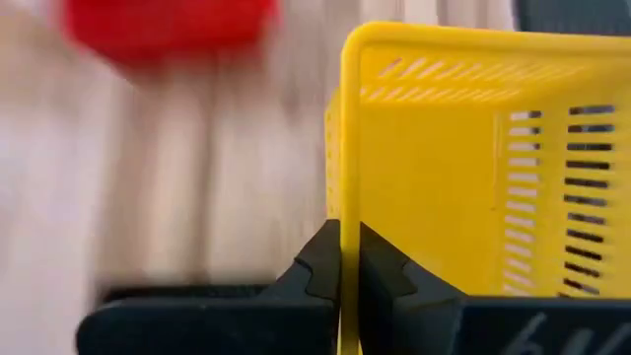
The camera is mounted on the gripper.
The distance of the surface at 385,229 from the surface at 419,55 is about 3.9 inches.
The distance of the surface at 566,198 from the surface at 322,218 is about 7.1 inches.
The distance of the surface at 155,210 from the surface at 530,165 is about 10.8 inches.
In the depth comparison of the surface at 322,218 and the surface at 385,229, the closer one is the surface at 385,229.
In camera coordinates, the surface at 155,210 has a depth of 10.7 inches.
